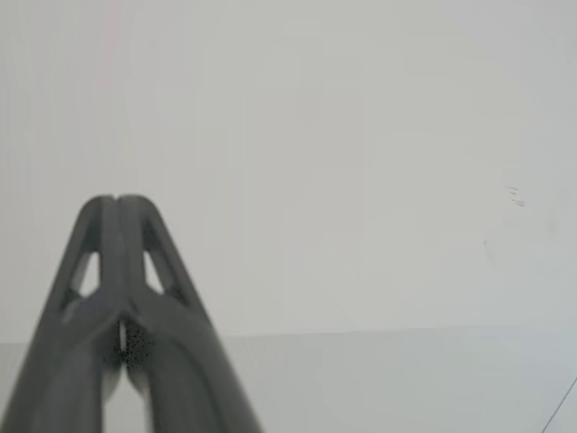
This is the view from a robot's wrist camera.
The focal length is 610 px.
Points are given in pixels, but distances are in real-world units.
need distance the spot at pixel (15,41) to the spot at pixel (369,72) approx 33.6 centimeters
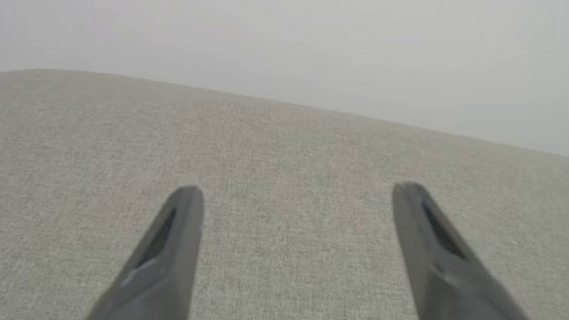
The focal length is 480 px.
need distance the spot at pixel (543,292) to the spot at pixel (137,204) approx 25.9 centimeters
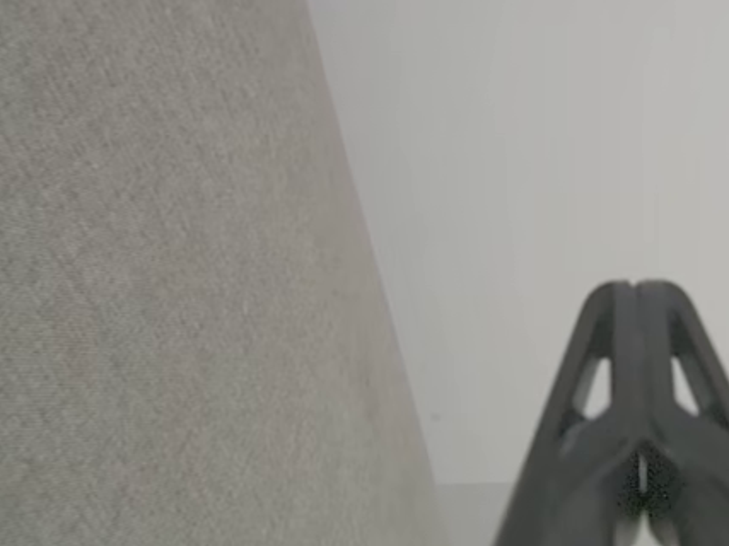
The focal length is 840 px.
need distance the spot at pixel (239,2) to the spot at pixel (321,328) approx 14.6 centimeters
